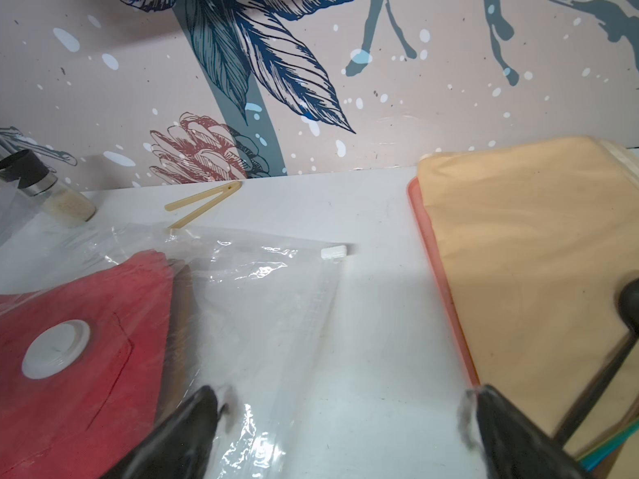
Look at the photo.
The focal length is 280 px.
Seen from the wrist camera, should the robot steer its gripper left or right to approach the white valve disc?
left
Suppose the zip slider is dragged straight away from the white valve disc. Which way does it move in the camera's view, right or left?
right
